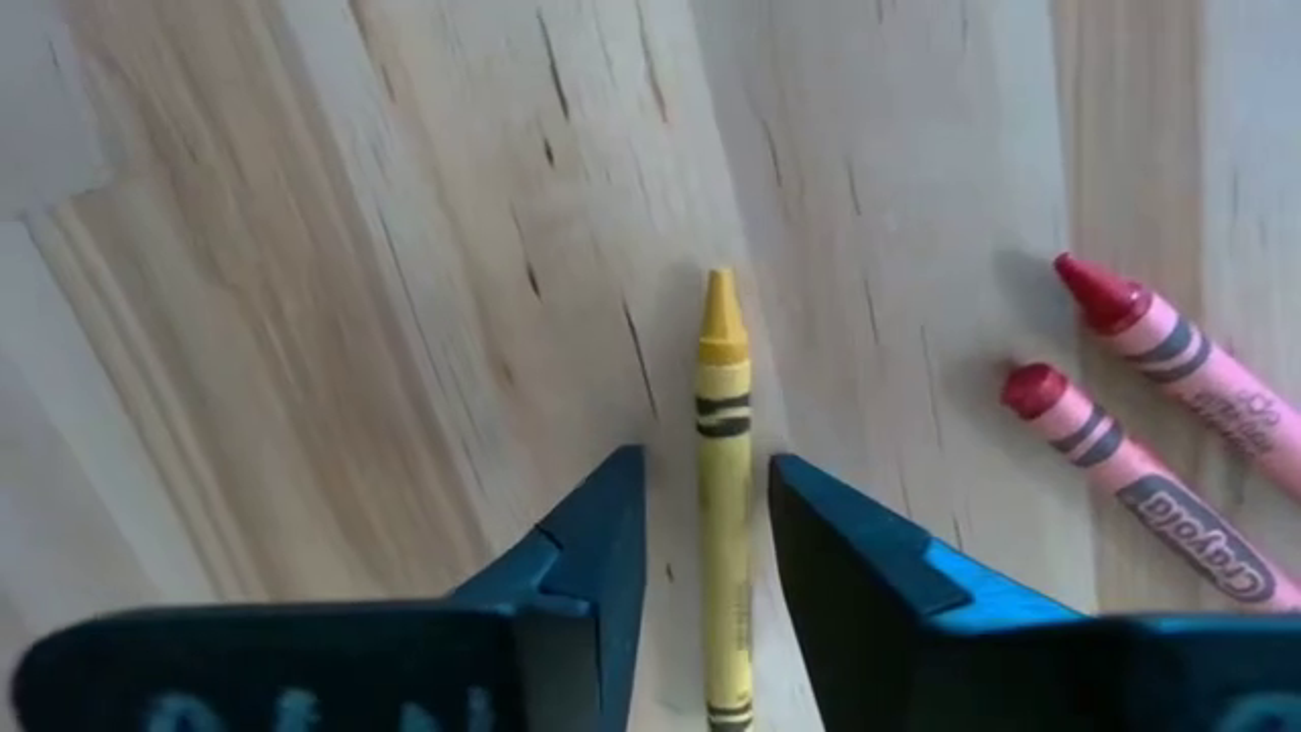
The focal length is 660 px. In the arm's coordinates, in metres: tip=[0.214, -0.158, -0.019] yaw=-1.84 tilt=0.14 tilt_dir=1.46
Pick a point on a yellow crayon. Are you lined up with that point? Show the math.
Yellow crayon: at (718, 489)
Spot straight below the gripper: (728, 479)
Error right in the image ≈ 0.000 m
Error up in the image ≈ 0.005 m
Image right, in the arm's axes = (cos(yaw), sin(yaw)) = (cos(-1.84), sin(-1.84)) = (-0.266, -0.964)
Image up, in the arm's axes = (-sin(yaw), cos(yaw)) = (0.964, -0.266)
Move = error right × image right + error up × image up = 0.000 × (-0.266, -0.964) + 0.005 × (0.964, -0.266) = (0.005, -0.001) m
Goal = tip + move = (0.214, -0.158) + (0.005, -0.001) = (0.219, -0.159) m
Distance to move = √(0.005² + (-0.001)²) = 0.005 m
Lined up (within 0.02 m)? 0.005 < 0.02, so yes
